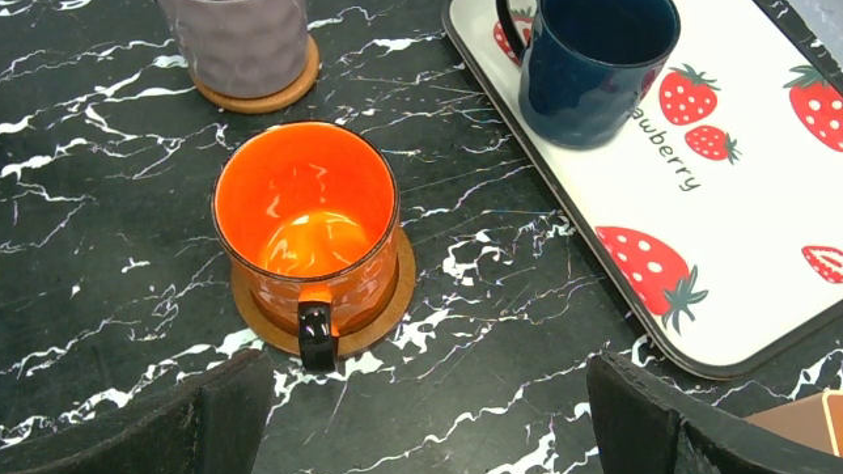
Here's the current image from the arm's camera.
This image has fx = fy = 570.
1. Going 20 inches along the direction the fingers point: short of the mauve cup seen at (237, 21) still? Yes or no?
no
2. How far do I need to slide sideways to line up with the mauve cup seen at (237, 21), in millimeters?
left 114
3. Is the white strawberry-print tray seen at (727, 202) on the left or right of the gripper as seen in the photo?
right
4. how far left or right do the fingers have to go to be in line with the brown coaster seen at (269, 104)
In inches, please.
left 5
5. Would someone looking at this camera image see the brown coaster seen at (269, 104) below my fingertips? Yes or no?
no
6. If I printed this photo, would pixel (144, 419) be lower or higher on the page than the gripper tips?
lower
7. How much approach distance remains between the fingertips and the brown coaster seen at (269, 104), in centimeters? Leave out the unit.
27
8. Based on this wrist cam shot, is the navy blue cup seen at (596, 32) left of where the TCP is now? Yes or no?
no
